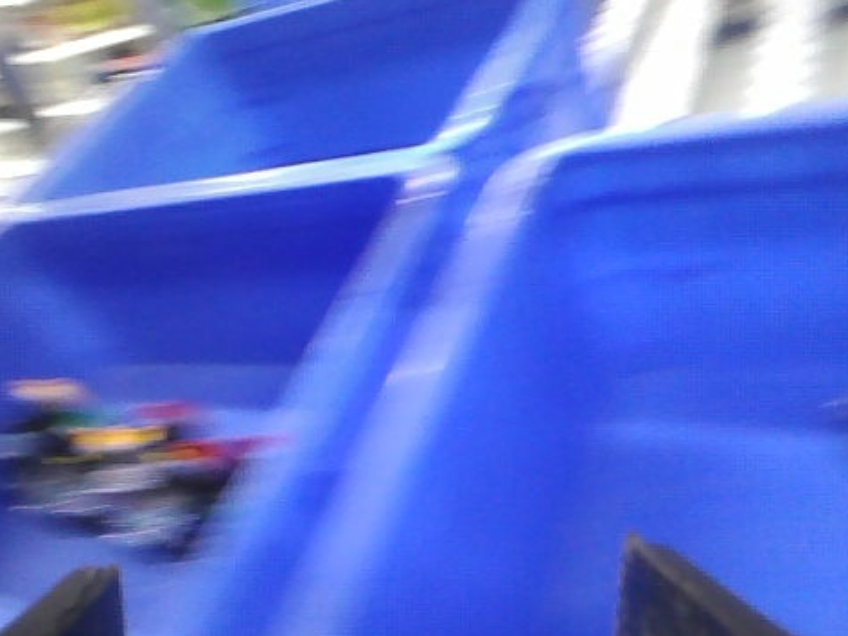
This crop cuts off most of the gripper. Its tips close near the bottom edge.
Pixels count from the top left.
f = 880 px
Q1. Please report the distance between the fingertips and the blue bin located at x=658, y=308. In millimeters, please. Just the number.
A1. 417

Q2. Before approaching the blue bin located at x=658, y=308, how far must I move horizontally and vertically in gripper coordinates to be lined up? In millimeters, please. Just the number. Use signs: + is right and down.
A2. 164, 65

